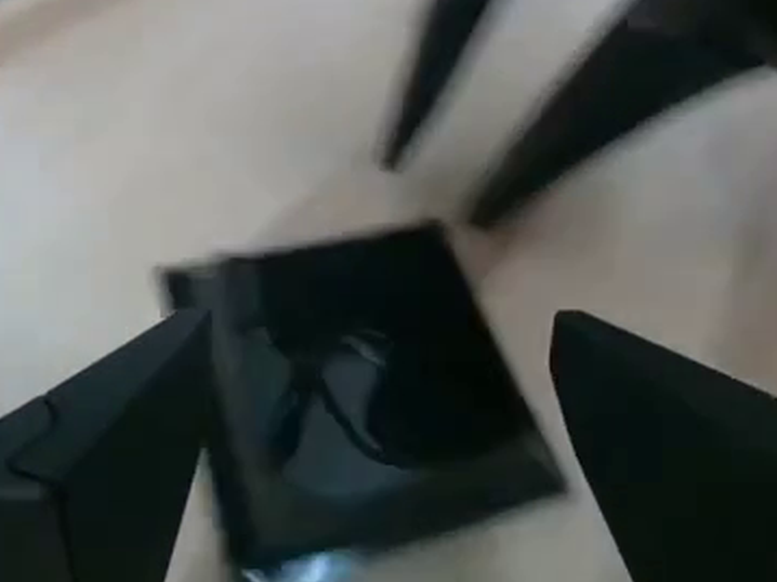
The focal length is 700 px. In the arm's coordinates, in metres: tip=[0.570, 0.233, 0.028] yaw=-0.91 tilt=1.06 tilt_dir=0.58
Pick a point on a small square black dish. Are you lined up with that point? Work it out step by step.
Small square black dish: at (375, 442)
Where the gripper would land if it went straight down: (360, 396)
Gap right in the picture ≈ 0.002 m
Gap up in the picture ≈ -0.008 m
Picture right, in the arm's axes = (cos(yaw), sin(yaw)) = (cos(-0.91), sin(-0.91)) = (0.614, -0.790)
Picture up, in the arm's axes = (-sin(yaw), cos(yaw)) = (0.790, 0.614)
Move = gap right × picture right + gap up × picture up = 0.002 × (0.614, -0.790) + (-0.008) × (0.790, 0.614) = (-0.005, -0.006) m
Goal = tip + move = (0.570, 0.233) + (-0.005, -0.006) = (0.565, 0.227) m
Distance to move = √((-0.005)² + (-0.006)²) = 0.008 m
Lined up (within 0.02 m)? 0.008 < 0.02, so yes
